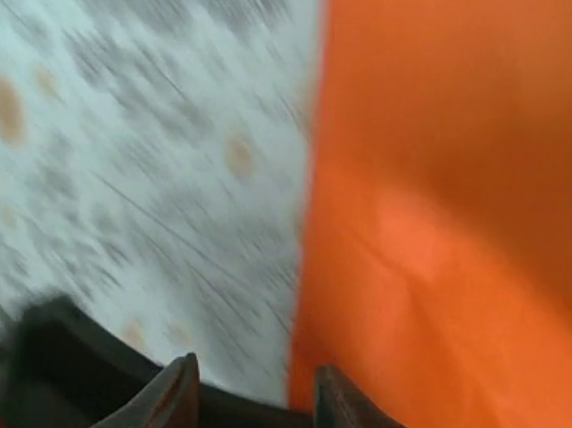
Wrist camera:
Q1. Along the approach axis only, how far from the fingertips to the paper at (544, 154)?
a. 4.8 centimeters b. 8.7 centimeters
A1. a. 4.8 centimeters

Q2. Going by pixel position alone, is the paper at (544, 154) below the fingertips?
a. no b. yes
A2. a. no

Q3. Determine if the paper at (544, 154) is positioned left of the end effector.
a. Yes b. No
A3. b. No

